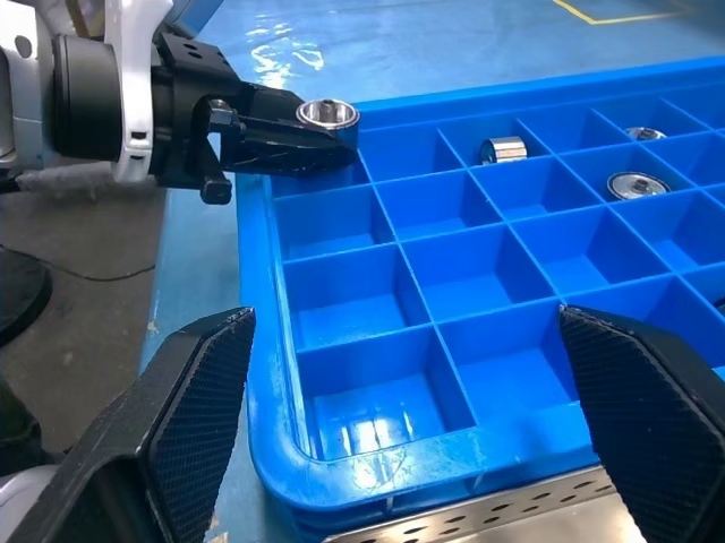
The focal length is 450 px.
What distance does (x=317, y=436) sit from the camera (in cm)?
18.5

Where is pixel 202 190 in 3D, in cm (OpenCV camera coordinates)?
(-6.8, -3.5, 19.7)

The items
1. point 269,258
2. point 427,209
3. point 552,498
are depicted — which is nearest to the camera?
point 552,498

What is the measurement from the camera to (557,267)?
0.806 feet

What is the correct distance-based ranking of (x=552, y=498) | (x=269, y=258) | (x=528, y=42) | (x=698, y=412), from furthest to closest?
1. (x=528, y=42)
2. (x=269, y=258)
3. (x=552, y=498)
4. (x=698, y=412)

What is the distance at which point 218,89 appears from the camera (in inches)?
7.74

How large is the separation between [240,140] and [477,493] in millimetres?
168

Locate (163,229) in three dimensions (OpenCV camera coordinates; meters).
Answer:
(-0.133, -0.029, 0.307)

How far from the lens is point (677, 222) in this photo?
256mm

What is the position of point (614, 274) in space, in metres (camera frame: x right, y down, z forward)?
(0.134, 0.002, 0.234)

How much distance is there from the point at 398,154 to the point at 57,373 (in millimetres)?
1056

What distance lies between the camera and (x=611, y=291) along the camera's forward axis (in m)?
0.196

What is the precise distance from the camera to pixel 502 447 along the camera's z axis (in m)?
0.124

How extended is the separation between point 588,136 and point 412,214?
0.144 metres

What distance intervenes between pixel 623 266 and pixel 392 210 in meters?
0.124

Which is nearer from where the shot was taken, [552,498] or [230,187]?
[552,498]

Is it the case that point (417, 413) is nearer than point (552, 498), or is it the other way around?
point (552, 498)

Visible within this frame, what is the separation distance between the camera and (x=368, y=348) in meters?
0.179

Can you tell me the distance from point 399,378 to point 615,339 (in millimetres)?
128

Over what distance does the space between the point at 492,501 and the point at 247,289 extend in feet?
0.370

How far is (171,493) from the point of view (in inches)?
2.45

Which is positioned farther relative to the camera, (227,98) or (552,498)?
(227,98)

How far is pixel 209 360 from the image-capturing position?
0.075 m
